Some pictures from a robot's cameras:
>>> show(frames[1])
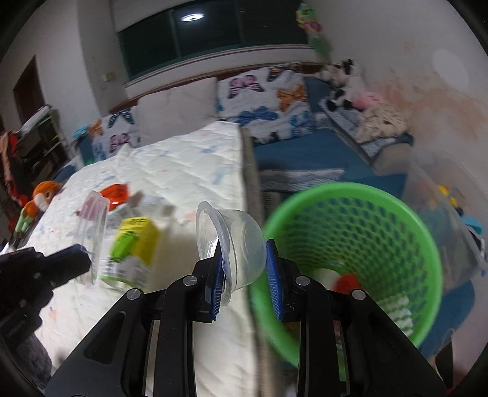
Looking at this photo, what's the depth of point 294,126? 1.066 metres
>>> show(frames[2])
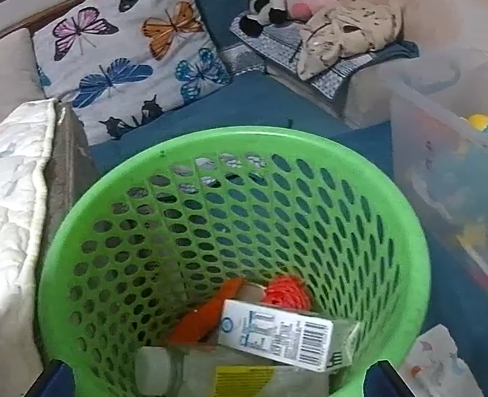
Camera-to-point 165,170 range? 0.342 metres
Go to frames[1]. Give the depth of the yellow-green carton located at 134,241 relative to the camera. 0.200 metres
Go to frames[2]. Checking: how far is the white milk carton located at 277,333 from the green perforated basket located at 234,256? 0.148 metres
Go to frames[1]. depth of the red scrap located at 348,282 0.305 metres
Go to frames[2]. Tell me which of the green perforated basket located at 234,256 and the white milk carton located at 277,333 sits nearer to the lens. the white milk carton
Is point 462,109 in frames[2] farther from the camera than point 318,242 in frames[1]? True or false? true
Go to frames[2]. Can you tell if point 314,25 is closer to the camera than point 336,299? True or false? false
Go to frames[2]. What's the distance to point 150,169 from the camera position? 0.333 metres
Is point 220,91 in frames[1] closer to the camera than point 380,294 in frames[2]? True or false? false
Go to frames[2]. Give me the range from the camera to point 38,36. 1.020 metres
